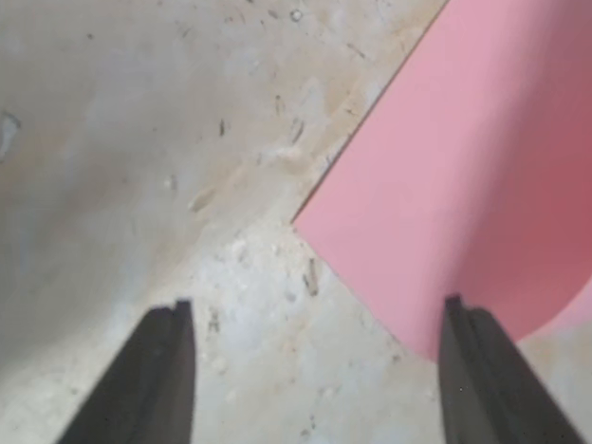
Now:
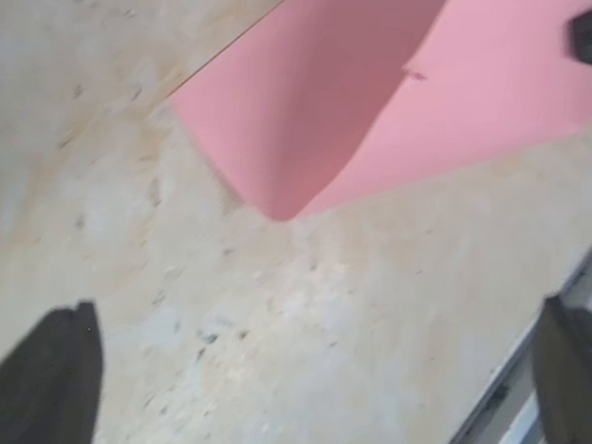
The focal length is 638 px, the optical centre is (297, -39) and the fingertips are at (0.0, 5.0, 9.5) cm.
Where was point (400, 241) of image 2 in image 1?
[588, 336]
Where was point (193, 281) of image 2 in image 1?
[351, 401]
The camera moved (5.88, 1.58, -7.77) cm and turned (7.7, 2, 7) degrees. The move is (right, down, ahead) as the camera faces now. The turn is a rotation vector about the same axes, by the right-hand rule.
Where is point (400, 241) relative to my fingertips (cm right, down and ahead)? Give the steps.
Match in image 1: (588, 336)
Lens distortion: small
Corrected for the turn = (588, 336) rotated by (-7.7, -2, -7) degrees = (638, 412)
Shift in x = 638 − 400 = 238 px
Pixels from centre = 638 − 297 = 341 px
Depth = (focal length × move right − pixels from centre × move ahead) / shift = (638 × 5.88 − 341 × (-7.77)) / 238 = (3751.44 − (-2649.57)) / 238 = 6401.01 / 238 = 26.9 cm
Right of the camera ≈ 4.3 cm
Down from the camera ≈ 11.0 cm
From the fingertips = (right, down, depth) − fingertips = (4.3, 11.0, 26.9) − (0.0, 5.0, 9.5) = (4.3, 6.0, 17.4) cm
Would closing now pinch that exact spot? no
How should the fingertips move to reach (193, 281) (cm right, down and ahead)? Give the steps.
Match in image 1: (351, 401)
Lens distortion: small
Corrected for the turn = (351, 401) rotated by (-7.7, -2, -7) degrees = (398, 529)
Shift in y = 529 − 281 = 248 px
Pixels from centre = 529 − (-39) = 568 px
Depth = (focal length × move down − pixels from centre × move ahead) / shift = (638 × 1.58 − 568 × (-7.77)) / 248 = (1008.04 − (-4413.36)) / 248 = 5421.4 / 248 = 21.9 cm
Right of the camera ≈ -3.6 cm
Down from the camera ≈ 10.3 cm
From the fingertips = (right, down, depth) − fingertips = (-3.6, 10.3, 21.9) − (0.0, 5.0, 9.5) = (-3.6, 5.3, 12.4) cm
Would closing now pinch that exact spot? no
